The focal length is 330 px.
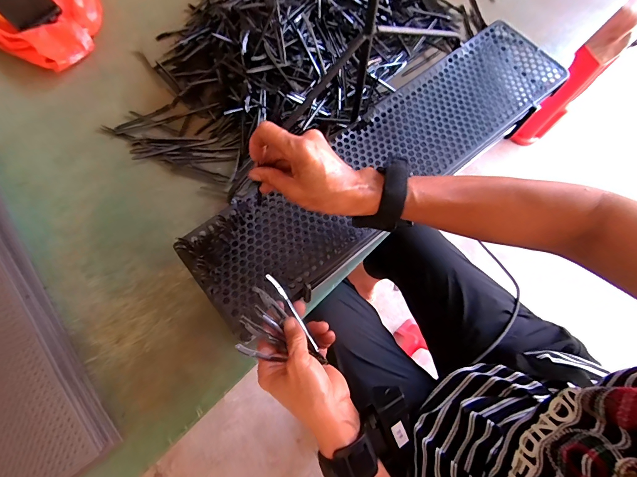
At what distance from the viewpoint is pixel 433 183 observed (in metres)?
0.319

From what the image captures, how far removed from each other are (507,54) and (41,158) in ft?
2.439

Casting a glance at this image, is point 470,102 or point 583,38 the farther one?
point 583,38

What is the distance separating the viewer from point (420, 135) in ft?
1.514

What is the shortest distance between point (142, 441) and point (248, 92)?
489 millimetres

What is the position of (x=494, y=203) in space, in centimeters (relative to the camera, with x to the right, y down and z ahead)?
(16.1, -3.2, 30.2)

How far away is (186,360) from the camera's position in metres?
0.448

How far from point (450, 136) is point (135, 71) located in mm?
540

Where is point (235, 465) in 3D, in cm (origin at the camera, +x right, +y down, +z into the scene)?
(-22.6, 61.5, 89.5)

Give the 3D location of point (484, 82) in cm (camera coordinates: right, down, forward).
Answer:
(24.6, -23.3, 49.1)

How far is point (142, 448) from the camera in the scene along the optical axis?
0.407m

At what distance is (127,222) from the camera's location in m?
0.506

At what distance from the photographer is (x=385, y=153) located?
1.497 ft

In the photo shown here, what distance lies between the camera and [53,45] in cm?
54.5

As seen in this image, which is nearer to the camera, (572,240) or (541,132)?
(572,240)

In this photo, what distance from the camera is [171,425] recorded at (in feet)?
1.371

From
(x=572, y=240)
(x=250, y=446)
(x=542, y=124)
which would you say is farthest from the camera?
(x=542, y=124)

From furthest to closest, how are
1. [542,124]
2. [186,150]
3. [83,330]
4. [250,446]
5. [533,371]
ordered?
[542,124]
[250,446]
[186,150]
[83,330]
[533,371]

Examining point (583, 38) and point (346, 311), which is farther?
point (583, 38)

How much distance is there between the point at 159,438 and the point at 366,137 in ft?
1.557

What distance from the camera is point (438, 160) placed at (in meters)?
0.450

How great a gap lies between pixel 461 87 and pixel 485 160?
2.542ft

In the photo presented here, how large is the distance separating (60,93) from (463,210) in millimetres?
675
